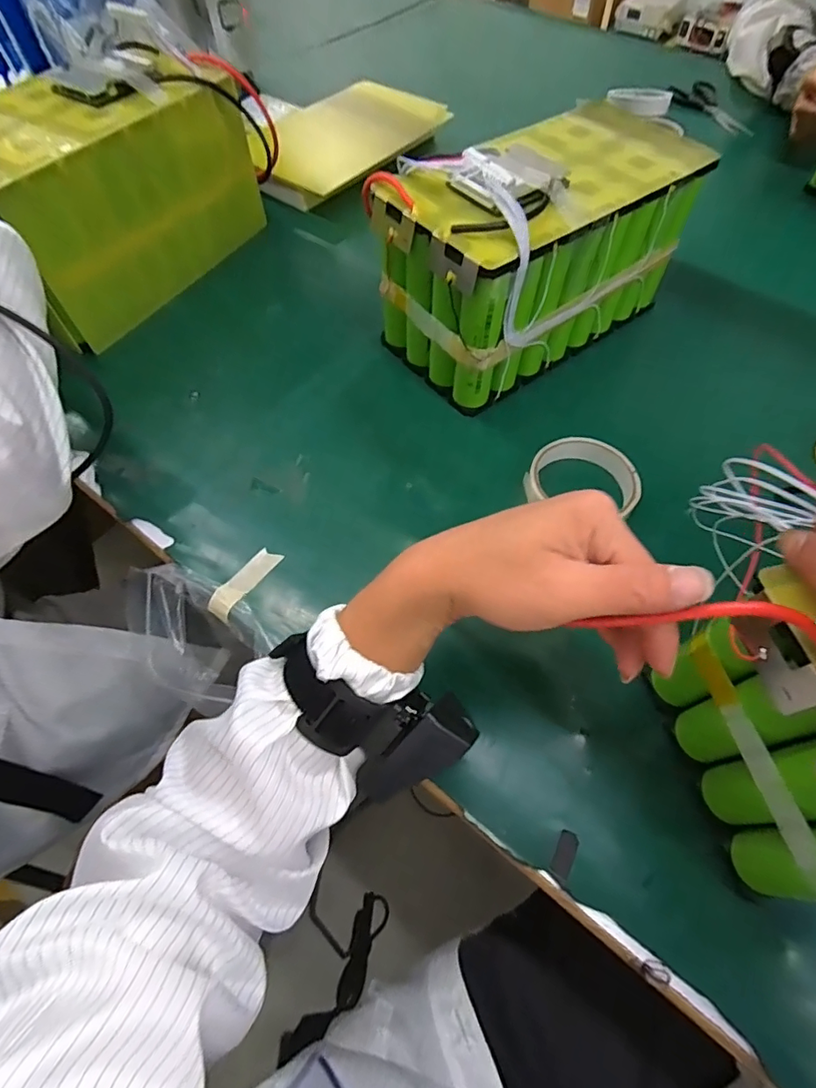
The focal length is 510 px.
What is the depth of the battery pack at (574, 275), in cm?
47.4
